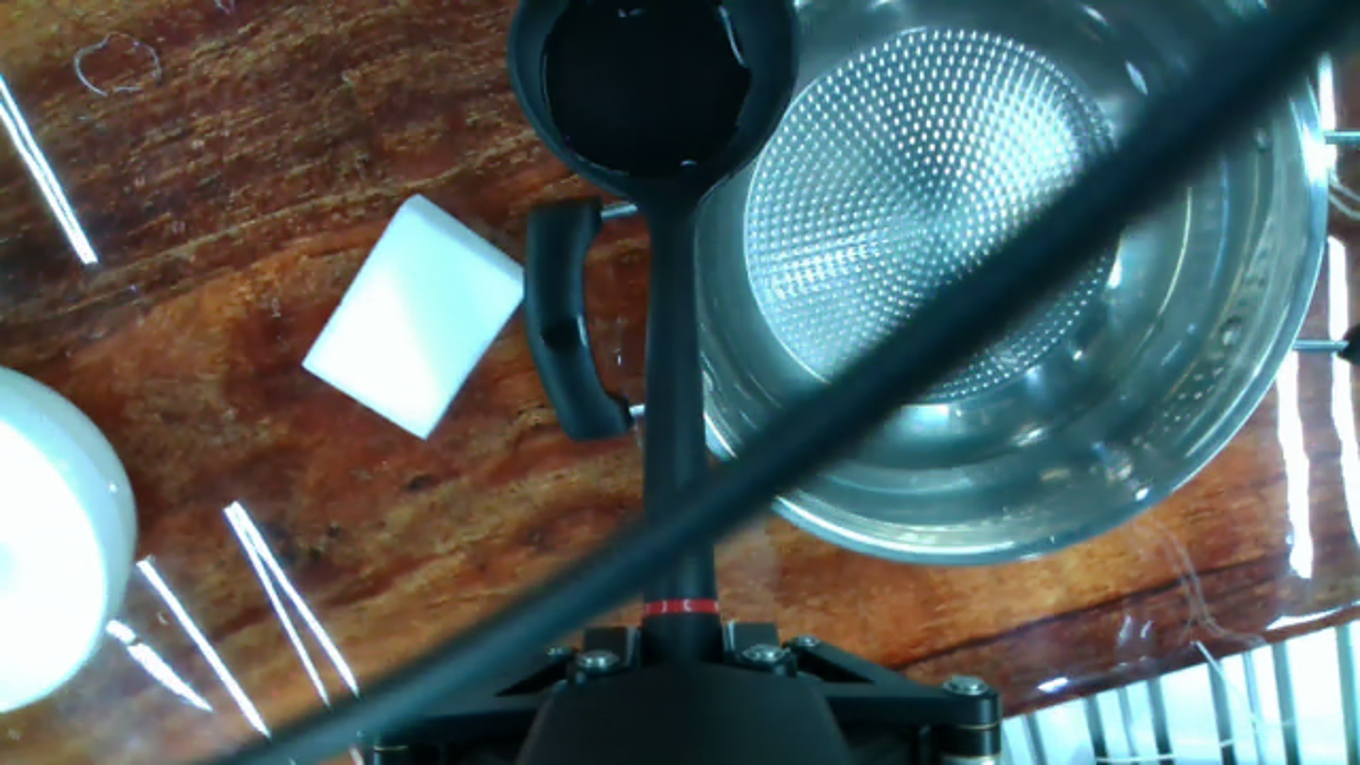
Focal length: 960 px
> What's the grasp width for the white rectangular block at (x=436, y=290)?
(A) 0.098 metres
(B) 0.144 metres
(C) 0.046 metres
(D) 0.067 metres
(D)
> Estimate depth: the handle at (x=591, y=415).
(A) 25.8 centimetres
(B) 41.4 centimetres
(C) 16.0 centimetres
(B)
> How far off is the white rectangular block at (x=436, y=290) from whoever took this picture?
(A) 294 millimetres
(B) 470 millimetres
(B)
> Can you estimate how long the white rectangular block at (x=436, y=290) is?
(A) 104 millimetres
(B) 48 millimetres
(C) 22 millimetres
(A)
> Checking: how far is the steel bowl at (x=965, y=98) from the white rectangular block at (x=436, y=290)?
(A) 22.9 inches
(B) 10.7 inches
(B)
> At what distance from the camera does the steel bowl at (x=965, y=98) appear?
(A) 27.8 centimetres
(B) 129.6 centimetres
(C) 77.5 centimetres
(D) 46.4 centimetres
(D)
